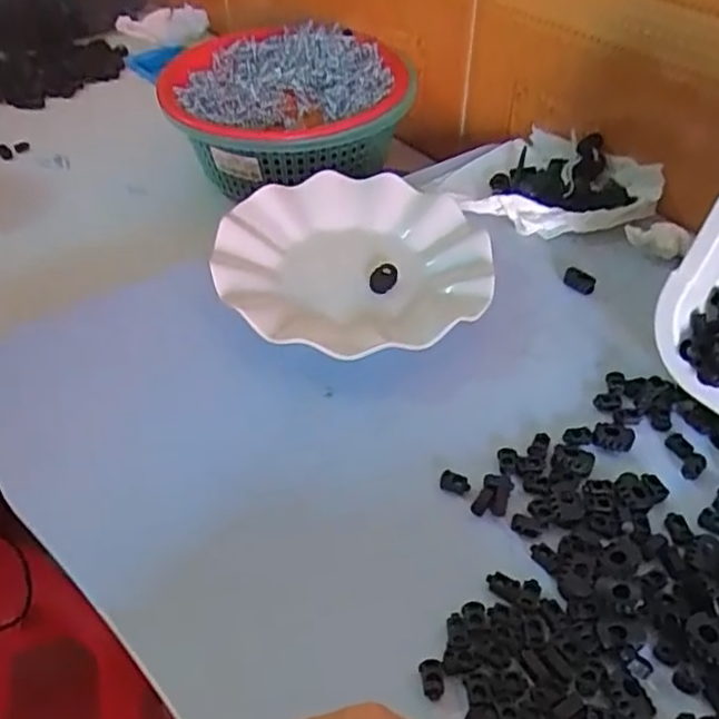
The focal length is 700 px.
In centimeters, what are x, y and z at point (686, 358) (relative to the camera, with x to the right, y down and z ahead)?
(18.3, 0.0, 39.0)

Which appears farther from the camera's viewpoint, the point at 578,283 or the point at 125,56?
the point at 125,56

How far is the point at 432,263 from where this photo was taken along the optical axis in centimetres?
48.4

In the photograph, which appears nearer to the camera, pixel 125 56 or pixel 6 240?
pixel 6 240

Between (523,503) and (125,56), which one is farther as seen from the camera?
(125,56)

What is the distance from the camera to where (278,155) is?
0.587 metres

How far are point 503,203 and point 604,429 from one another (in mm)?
202

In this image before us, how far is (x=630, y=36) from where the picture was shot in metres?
0.620

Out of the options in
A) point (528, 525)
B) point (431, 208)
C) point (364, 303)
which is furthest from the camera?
point (431, 208)

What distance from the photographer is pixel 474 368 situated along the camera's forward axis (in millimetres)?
419

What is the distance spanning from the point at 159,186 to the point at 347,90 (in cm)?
23.0

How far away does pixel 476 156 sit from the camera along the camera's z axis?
0.582 m

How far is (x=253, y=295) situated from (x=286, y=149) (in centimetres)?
19.2

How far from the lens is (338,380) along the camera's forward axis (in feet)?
1.337

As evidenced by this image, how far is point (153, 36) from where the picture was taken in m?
0.995

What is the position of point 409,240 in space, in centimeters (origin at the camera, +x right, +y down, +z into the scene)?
(3.6, -8.7, 50.9)

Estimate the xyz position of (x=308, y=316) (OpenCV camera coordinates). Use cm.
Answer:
(-3.2, -2.7, 44.0)

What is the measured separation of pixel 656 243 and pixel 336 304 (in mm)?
235

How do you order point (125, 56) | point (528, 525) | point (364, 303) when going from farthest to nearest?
point (125, 56), point (364, 303), point (528, 525)

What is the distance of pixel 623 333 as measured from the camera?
0.464 meters

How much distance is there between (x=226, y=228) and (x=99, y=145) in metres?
0.387

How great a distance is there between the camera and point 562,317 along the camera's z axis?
46.4 centimetres

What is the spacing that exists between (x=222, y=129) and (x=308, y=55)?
5.02 inches
